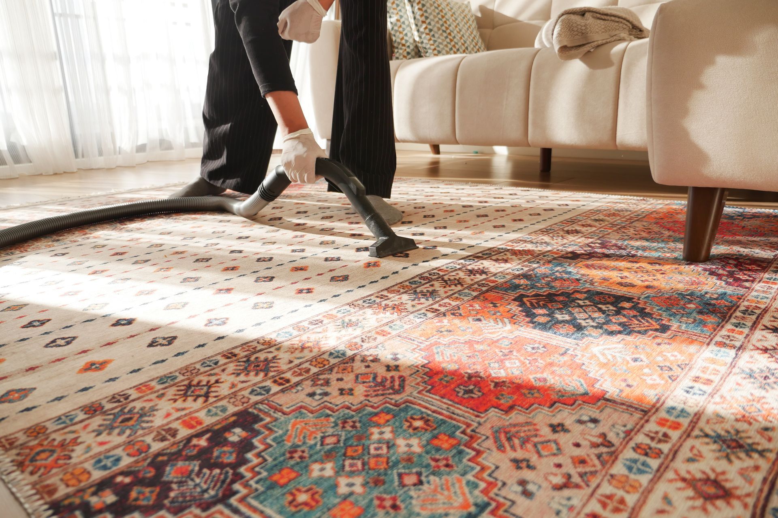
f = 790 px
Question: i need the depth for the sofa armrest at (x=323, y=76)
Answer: 3.441 m

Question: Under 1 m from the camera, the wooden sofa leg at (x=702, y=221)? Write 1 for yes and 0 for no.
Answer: 0

